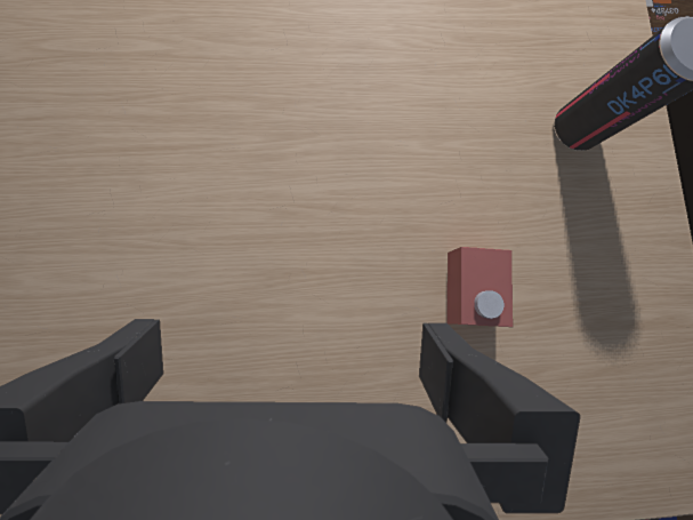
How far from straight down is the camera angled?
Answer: 10 deg
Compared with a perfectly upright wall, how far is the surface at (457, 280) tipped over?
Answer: 2 deg
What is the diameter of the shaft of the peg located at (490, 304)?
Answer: 2.4 centimeters
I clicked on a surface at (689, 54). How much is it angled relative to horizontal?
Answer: 0 deg
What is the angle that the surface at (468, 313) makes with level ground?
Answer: 1 deg
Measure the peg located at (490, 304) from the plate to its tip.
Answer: 0.7 centimeters
